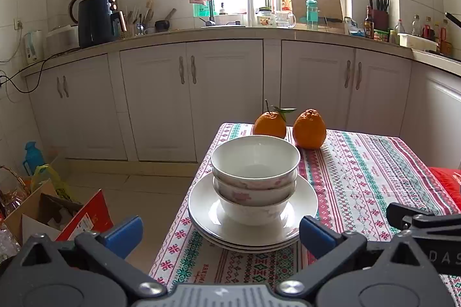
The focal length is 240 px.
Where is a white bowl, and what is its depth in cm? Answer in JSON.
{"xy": [255, 161], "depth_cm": 32.8}
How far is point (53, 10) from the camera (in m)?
1.261
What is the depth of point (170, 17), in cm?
140.2
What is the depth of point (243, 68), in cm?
109.4
